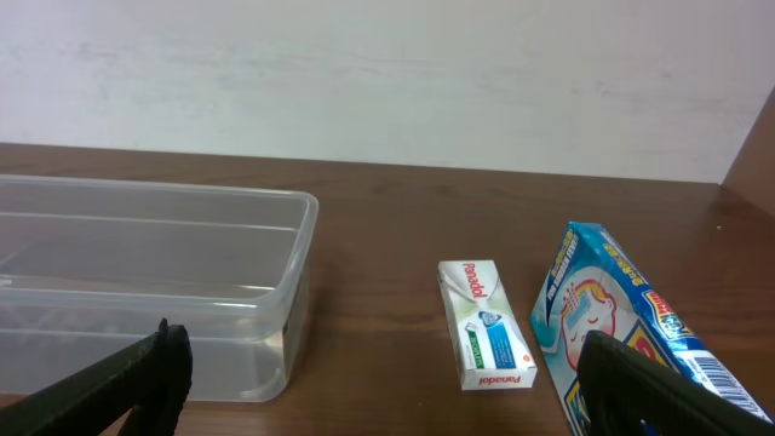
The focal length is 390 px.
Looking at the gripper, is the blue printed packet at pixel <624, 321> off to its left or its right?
right
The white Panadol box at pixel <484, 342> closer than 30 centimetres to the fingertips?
yes
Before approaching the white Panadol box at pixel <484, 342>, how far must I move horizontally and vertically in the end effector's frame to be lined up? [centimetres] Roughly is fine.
right by 7 centimetres and down by 13 centimetres
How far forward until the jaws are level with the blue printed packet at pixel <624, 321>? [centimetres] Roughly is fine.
approx. 11 centimetres
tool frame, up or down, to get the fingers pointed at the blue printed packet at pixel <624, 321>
down
